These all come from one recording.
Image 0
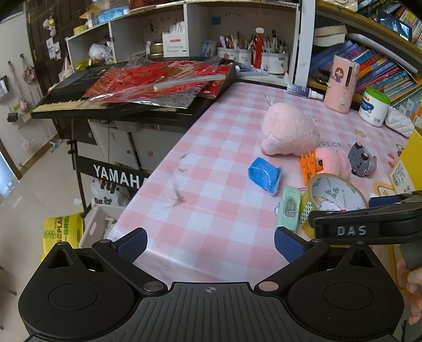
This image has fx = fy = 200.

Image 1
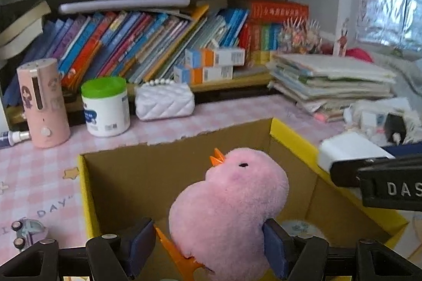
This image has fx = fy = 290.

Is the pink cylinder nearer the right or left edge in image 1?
left
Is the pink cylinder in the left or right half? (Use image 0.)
right
